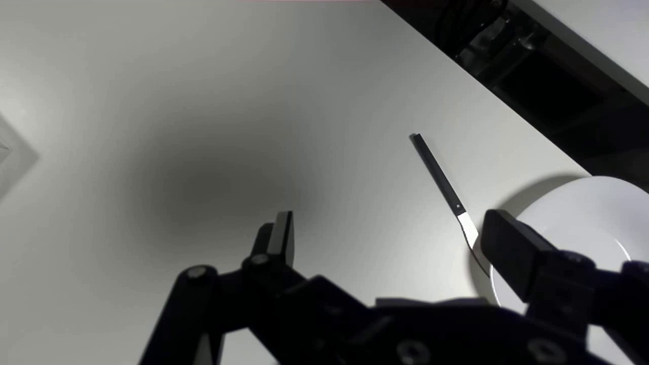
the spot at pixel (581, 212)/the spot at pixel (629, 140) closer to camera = The spot at pixel (581, 212)
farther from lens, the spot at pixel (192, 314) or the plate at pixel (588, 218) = The plate at pixel (588, 218)
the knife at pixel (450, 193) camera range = 16.9 inches
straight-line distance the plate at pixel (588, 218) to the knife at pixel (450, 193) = 6.4 inches
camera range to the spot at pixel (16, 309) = 18.6 inches
